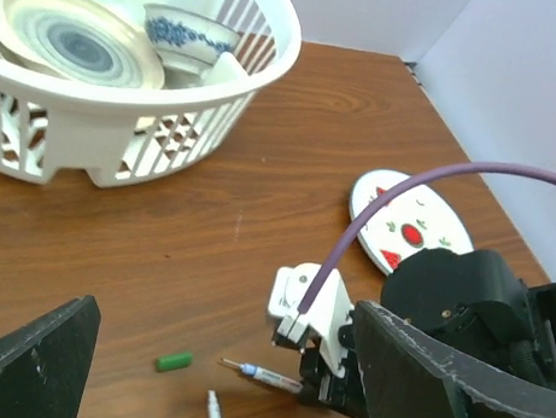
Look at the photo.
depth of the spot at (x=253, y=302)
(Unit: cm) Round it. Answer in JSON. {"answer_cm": 49}
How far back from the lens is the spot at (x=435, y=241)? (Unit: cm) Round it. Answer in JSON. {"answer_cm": 68}
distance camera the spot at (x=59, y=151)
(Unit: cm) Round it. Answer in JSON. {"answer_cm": 41}
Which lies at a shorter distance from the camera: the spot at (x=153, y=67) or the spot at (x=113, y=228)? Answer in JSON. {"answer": "spot at (x=113, y=228)"}
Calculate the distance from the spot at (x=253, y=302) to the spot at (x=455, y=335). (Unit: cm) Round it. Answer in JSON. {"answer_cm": 26}
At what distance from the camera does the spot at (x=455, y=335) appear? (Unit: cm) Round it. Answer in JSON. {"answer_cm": 26}
